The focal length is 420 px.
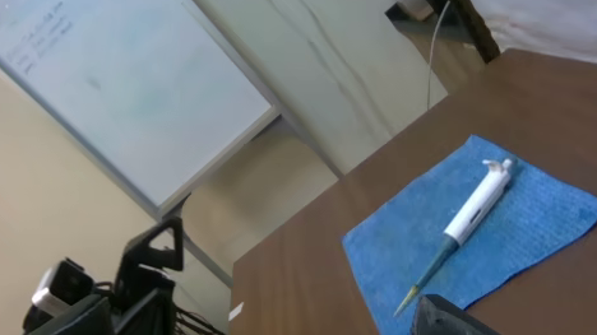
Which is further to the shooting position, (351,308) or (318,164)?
(318,164)

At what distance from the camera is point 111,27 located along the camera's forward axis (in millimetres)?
1362

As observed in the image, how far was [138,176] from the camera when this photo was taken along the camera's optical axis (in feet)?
5.056

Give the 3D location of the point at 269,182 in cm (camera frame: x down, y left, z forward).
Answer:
(6.5, 12.6, 177.8)

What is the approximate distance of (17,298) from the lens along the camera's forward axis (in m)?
1.727

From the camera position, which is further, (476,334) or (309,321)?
(309,321)

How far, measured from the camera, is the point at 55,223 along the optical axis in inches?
65.35

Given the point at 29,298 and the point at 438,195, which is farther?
the point at 29,298

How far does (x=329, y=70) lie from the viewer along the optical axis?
176.2 centimetres

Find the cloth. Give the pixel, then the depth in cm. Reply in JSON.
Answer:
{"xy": [494, 257], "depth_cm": 54.6}

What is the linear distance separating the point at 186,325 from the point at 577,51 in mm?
1428

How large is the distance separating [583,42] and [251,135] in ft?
3.492

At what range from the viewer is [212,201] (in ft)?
5.768

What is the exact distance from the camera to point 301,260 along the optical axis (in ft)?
2.801

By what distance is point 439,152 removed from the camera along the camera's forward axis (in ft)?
2.659

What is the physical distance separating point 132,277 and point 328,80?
1465mm

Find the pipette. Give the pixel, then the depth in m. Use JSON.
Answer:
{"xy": [472, 215], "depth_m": 0.589}

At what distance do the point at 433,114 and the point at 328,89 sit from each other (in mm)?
887

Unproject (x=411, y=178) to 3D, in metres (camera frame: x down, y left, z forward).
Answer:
(0.022, -0.210, 0.809)
